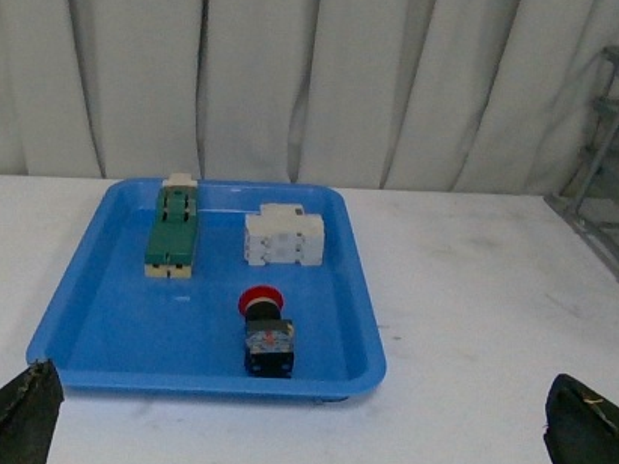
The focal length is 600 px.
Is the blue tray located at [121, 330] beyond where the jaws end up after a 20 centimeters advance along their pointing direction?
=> yes
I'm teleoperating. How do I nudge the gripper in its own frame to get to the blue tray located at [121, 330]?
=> left: 10.8 centimeters, down: 25.0 centimeters and forward: 32.6 centimeters
